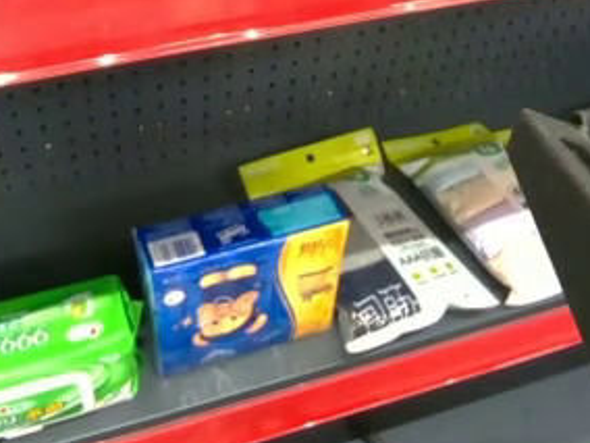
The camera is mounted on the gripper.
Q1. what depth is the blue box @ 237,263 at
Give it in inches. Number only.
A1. 20.0

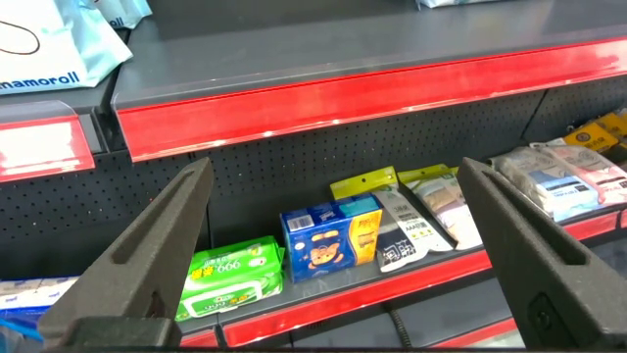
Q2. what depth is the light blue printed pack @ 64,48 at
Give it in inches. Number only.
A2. 9.3

